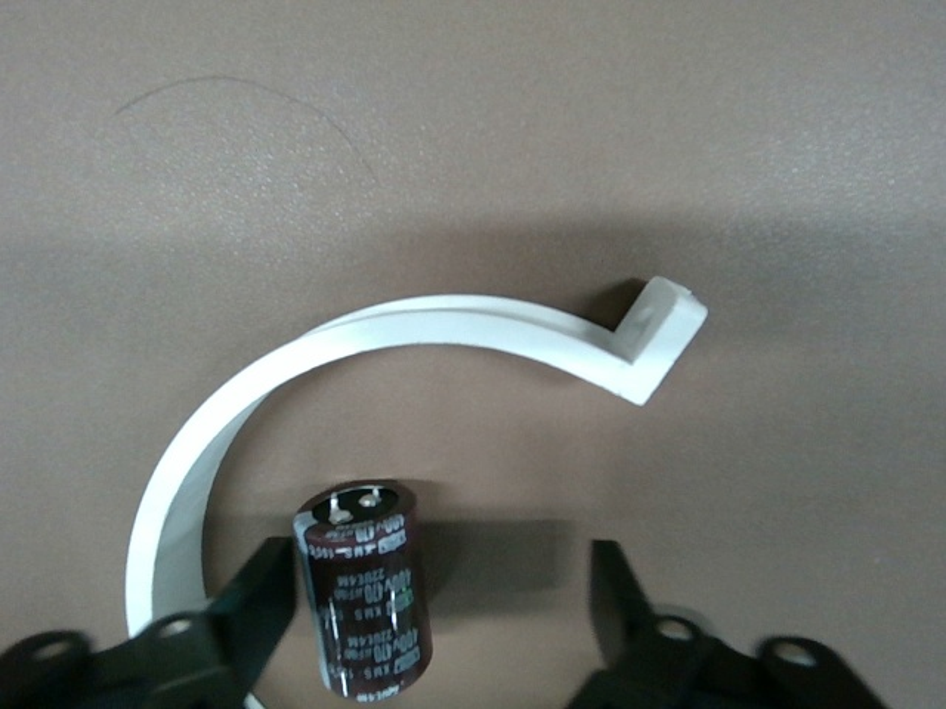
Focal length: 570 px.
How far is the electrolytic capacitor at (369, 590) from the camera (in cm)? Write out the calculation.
True size ~ 2.9 cm
Edges: (307, 598), (425, 584)
Size in the image = sqrt((425 - 307)**2 + (598 - 584)**2) = 119 px
Distance from the camera = focal length * true size / size in the image = 570 * 2.9 / 119 = 13.9 cm
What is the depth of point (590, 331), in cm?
13.8
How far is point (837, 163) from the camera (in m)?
0.14
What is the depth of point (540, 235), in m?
0.14
